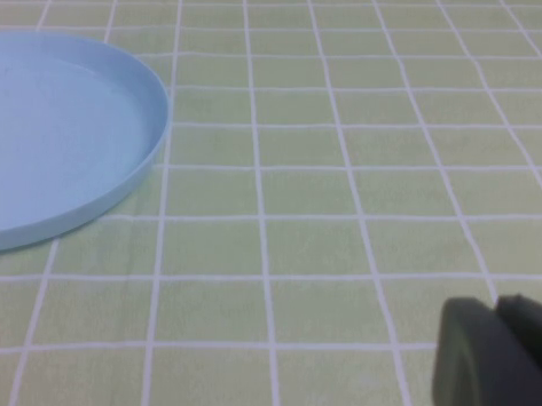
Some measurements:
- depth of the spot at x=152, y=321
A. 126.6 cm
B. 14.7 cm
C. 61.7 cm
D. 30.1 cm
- D
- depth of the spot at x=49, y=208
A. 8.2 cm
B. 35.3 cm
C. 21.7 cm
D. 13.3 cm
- B
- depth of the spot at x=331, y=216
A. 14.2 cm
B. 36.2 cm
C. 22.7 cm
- B
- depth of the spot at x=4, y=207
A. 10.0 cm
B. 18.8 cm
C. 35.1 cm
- C
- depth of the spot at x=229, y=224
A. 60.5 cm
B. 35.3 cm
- B
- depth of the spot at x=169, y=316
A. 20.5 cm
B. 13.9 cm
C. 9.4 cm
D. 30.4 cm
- D
